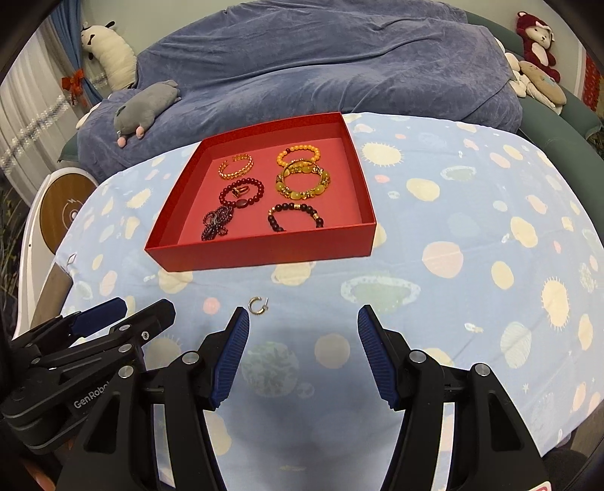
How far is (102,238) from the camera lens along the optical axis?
0.336 meters

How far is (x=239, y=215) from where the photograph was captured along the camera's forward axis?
0.289 m

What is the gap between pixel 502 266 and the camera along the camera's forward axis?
189mm

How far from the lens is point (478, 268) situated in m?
0.195

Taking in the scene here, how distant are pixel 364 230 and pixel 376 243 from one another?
49mm

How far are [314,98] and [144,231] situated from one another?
0.717m

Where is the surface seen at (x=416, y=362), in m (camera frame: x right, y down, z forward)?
(0.041, 0.039, 0.071)

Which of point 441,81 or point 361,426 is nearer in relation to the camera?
point 361,426

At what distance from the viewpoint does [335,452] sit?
0.133m

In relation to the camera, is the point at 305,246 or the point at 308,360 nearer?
the point at 308,360

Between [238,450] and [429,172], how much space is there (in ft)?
1.287

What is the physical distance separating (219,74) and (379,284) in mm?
1344

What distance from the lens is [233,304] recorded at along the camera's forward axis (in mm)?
220

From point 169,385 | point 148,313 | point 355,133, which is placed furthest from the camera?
point 355,133

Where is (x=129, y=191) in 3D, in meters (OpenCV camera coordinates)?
(-0.393, -0.141, 0.408)

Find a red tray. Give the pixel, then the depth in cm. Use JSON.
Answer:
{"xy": [264, 253], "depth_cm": 22.0}

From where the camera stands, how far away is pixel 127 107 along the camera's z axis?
70.5 cm

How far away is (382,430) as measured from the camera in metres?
0.138
